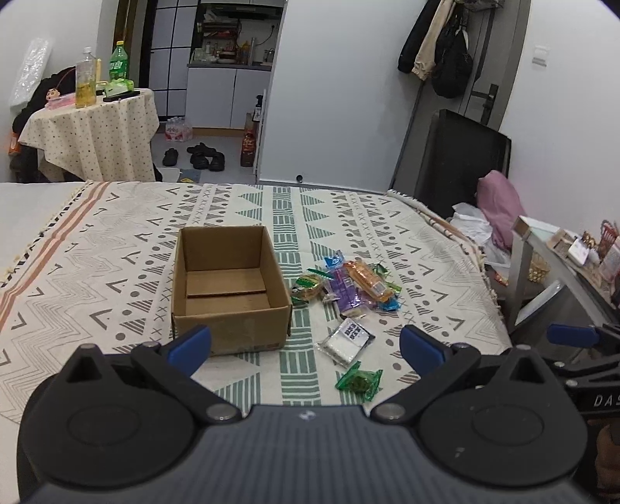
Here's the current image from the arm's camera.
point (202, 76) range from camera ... 2.248 m
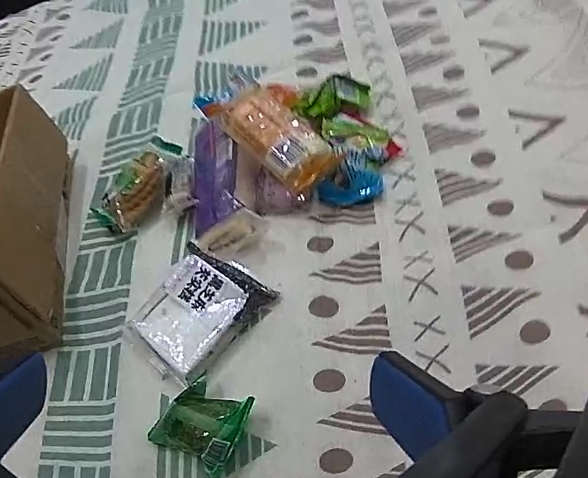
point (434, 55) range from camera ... 0.464 m
